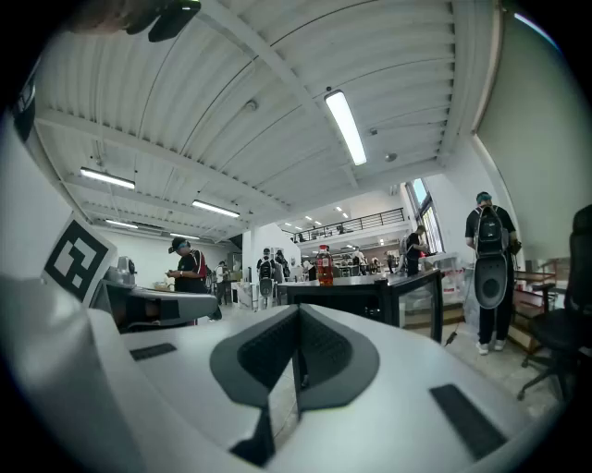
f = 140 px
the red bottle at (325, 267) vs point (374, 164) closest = The red bottle at (325, 267)
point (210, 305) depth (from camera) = 0.14 meters
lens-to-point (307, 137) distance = 1.70 meters
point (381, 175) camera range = 2.48 meters
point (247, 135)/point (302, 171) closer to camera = Point (247, 135)
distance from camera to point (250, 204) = 3.40 meters
